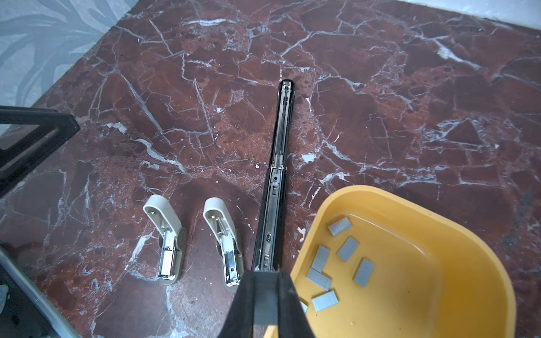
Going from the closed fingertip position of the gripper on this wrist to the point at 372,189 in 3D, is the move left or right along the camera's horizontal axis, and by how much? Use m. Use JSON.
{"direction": "right", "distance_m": 0.112}

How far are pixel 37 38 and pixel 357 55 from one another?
65.6 cm

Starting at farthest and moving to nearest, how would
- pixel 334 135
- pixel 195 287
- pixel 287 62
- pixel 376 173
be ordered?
pixel 287 62 > pixel 334 135 > pixel 376 173 > pixel 195 287

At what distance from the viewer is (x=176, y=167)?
11.98 inches

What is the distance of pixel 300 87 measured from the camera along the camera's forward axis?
0.33 m

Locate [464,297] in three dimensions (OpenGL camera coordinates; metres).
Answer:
(0.199, -0.117, -0.188)

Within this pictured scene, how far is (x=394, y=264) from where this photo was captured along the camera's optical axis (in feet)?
0.73

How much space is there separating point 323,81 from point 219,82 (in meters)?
0.19

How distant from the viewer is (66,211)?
30.0cm

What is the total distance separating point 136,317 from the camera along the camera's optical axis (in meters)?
0.24

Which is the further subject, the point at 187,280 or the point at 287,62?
the point at 287,62

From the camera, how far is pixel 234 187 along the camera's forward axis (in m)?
0.28

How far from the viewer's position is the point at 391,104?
0.30m

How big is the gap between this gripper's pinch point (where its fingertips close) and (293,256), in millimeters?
160

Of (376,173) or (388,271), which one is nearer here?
(388,271)

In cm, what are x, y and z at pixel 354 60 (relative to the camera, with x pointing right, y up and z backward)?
(16.2, 18.3, -33.7)

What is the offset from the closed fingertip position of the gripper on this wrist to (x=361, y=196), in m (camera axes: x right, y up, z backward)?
(0.107, 0.024, -0.112)

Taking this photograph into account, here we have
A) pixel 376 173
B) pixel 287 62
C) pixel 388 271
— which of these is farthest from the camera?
pixel 287 62

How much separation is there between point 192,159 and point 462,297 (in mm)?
358

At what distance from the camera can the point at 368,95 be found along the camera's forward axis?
1.015 ft

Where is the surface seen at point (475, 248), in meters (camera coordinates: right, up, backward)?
(0.196, -0.067, -0.175)

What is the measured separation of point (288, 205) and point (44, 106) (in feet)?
1.72

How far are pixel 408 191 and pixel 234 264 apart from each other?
0.795ft

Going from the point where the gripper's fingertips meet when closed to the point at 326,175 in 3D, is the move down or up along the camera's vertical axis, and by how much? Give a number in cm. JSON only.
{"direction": "up", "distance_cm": 4.3}

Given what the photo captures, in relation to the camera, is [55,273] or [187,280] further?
[55,273]

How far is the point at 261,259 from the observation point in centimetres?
21.6

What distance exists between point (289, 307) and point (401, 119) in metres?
0.32
